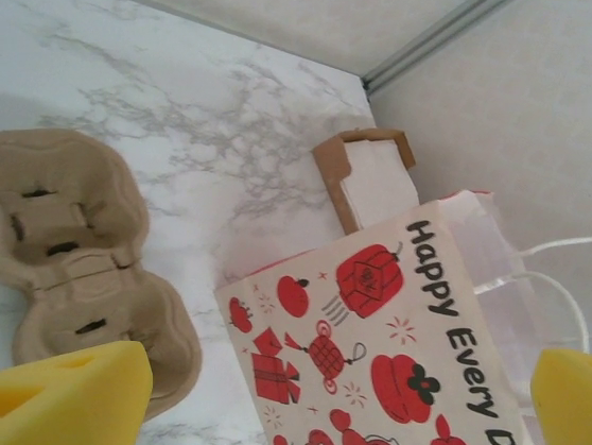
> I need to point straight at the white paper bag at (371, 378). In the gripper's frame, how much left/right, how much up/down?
Right 2.2 cm, then down 18.1 cm.
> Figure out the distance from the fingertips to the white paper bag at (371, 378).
About 24.2 cm.
